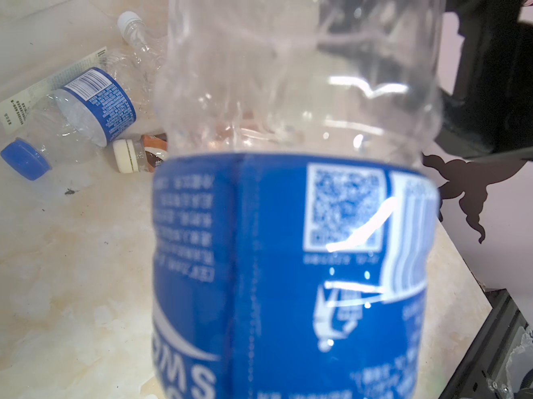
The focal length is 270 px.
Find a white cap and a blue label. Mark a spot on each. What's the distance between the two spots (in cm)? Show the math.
White cap: pixel (126, 17), depth ≈ 33.8 cm
Blue label: pixel (94, 87), depth ≈ 25.4 cm
Difference in the image plane ≈ 12.6 cm
Depth difference = 33.8 − 25.4 = 8.4 cm
Distance = √(difference in the image plane² + depth difference²) = √(12.6² + 8.4²) = 15.1 cm
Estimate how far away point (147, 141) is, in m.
0.279
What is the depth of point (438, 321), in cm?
43.7
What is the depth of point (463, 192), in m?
0.566
